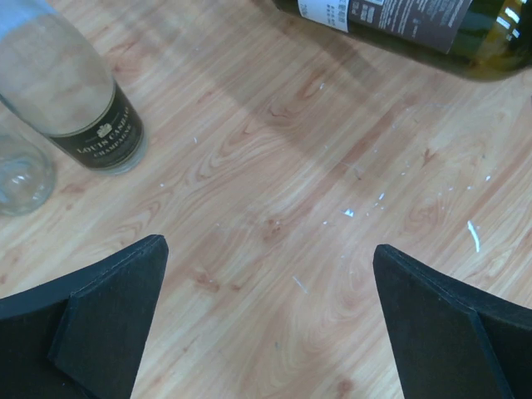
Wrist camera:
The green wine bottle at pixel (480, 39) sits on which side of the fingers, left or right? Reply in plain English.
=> The lateral correction needed for the green wine bottle at pixel (480, 39) is to the right.
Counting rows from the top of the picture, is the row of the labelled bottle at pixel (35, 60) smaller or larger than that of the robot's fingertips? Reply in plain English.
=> The row number is smaller for the labelled bottle at pixel (35, 60).
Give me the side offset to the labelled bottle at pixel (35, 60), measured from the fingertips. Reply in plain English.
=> For the fingers to line up with the labelled bottle at pixel (35, 60), the hand should shift 162 mm to the left.
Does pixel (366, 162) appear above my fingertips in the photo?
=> Yes.
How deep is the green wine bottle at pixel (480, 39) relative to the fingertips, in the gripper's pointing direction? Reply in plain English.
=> Moving straight along its axis, the tool tip reaches the level of the green wine bottle at pixel (480, 39) after 145 mm.
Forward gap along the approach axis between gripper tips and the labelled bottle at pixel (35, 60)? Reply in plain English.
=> The forward distance from the fingertips along the gripper's axis to the labelled bottle at pixel (35, 60) is 144 mm.
